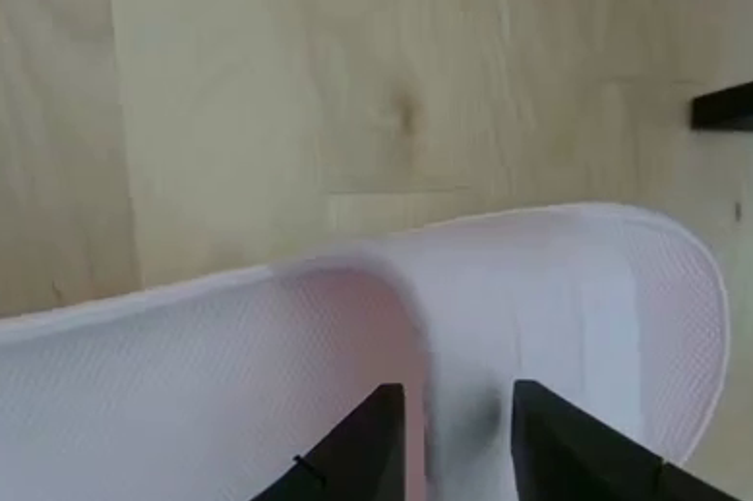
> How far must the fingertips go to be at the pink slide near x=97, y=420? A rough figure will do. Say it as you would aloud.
Eight centimetres.
